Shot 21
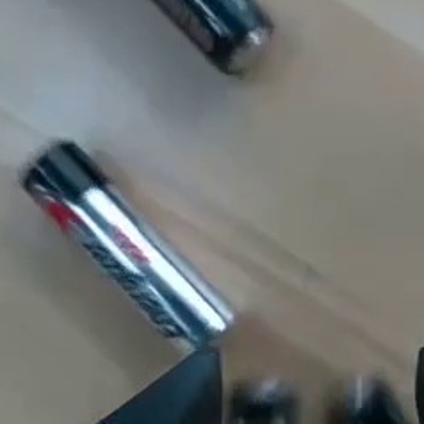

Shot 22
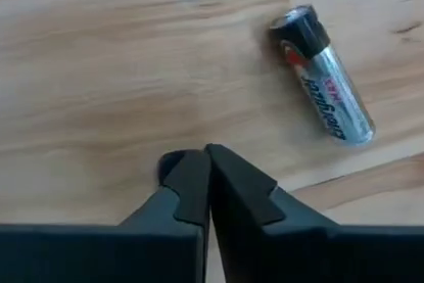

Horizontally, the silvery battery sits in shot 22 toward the right.
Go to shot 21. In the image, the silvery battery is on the left.
